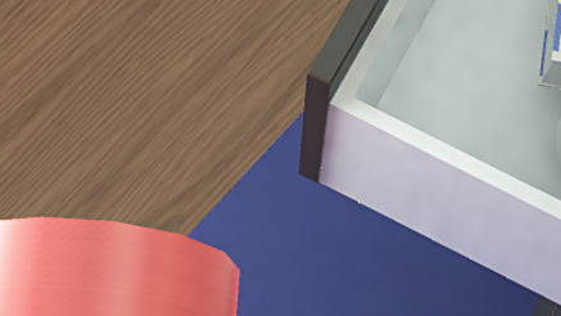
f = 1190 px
<question>Camera-to-spot at (412, 226) range? Use cm.</question>
<answer>Close to 64.1cm.</answer>
<question>Camera-to-spot at (508, 293) range? Use cm.</question>
<answer>Close to 94.7cm.</answer>
<question>Camera-to-spot at (417, 12) range? Use cm.</question>
<answer>Close to 63.3cm.</answer>
<question>Camera-to-spot at (494, 76) range? Use cm.</question>
<answer>Close to 67.5cm.</answer>
<question>Camera-to-spot at (528, 123) range? Use cm.</question>
<answer>Close to 66.5cm.</answer>
<question>Camera-to-spot at (308, 254) range? Use cm.</question>
<answer>Close to 95.6cm.</answer>
<question>Find the depth of the spot at (148, 286). Use cm.</question>
<answer>The spot at (148, 286) sits about 39.3cm away.</answer>
